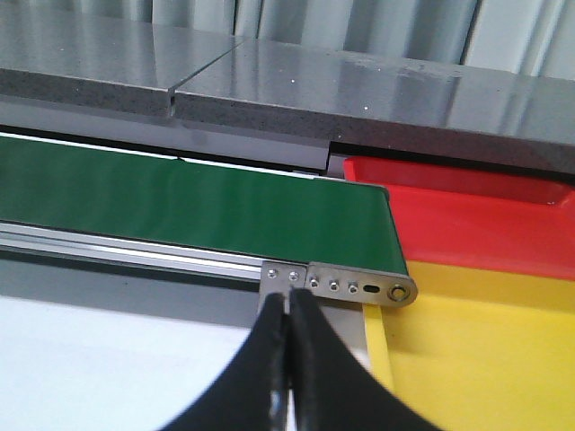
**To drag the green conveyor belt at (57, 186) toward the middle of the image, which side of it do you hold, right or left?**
right

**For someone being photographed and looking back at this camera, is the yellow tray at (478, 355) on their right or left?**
left

